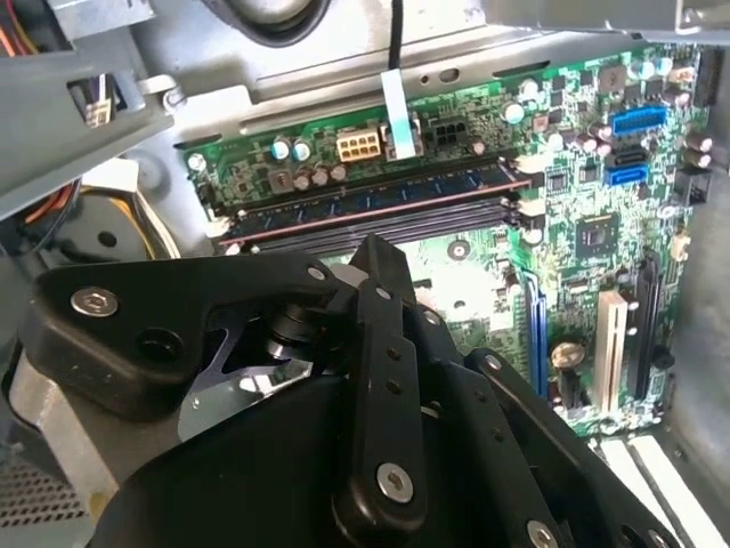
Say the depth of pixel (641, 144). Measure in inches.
It's 8.3 inches away.
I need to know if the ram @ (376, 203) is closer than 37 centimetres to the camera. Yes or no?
yes
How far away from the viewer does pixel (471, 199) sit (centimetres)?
The camera is 21.9 centimetres from pixel (471, 199).
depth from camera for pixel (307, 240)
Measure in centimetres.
Its depth is about 22.8 centimetres.
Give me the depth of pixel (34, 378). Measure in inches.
Estimated at 2.6 inches.
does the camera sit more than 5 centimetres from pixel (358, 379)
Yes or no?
yes
